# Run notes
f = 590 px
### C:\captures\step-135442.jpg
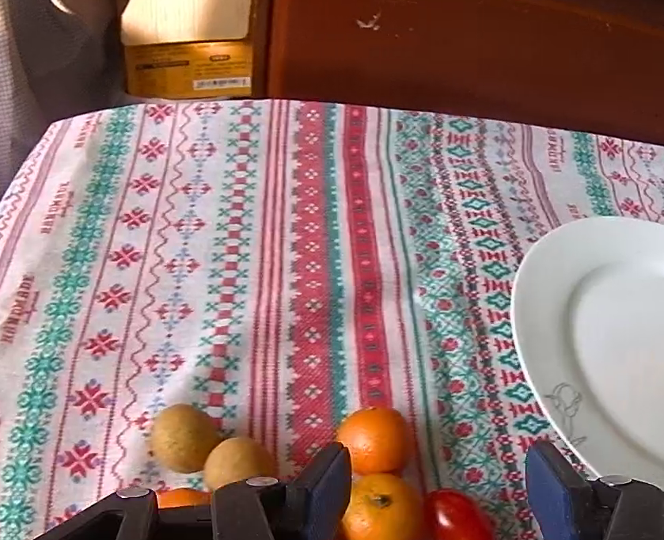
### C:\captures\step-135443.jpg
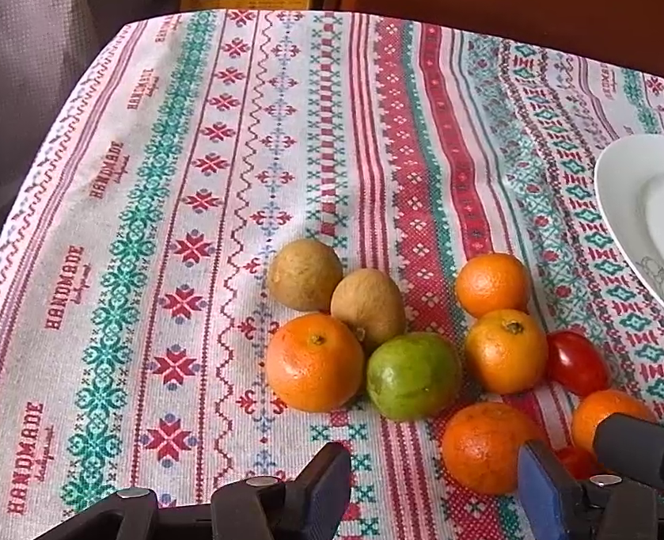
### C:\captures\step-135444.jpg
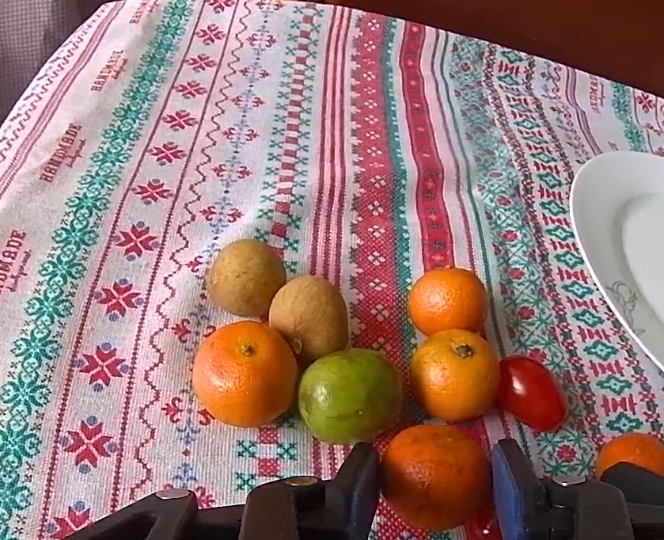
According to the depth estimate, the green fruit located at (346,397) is 17.0 cm from the camera.
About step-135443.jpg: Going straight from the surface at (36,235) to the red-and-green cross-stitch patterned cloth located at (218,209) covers 8.2 cm.
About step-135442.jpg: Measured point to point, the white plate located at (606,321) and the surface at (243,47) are 40.4 cm apart.
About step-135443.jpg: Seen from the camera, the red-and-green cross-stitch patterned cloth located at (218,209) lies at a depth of 25.6 cm.
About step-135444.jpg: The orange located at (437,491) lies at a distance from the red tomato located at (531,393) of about 7.6 cm.
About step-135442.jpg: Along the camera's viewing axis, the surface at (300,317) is 27.3 cm out.
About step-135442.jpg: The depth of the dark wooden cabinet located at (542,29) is 34.9 cm.
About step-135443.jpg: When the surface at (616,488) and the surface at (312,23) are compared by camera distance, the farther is the surface at (312,23).
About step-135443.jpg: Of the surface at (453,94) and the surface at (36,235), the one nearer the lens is the surface at (36,235).
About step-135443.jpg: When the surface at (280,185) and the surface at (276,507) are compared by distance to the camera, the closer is the surface at (276,507).
